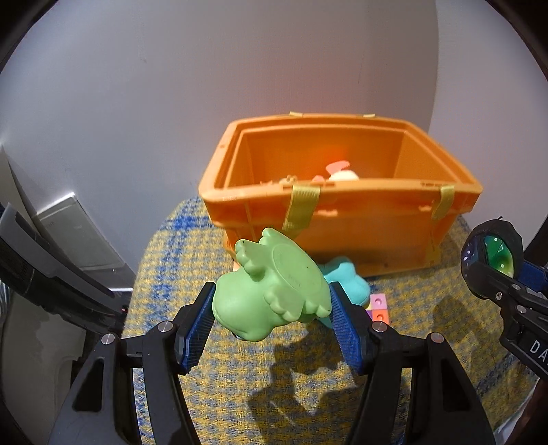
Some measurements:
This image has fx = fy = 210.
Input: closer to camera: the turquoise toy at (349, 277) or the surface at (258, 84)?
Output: The turquoise toy at (349, 277)
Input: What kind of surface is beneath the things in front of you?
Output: A woven, speckled fabric.
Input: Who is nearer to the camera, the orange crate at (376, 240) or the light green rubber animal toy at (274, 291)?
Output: The light green rubber animal toy
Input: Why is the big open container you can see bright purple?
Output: It isn't purple; the big open container is orange.
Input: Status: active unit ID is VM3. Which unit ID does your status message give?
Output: The status message gives the unit ID as VM3.
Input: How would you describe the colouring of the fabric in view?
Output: It has a speckled weave of yellowish and blue tones.
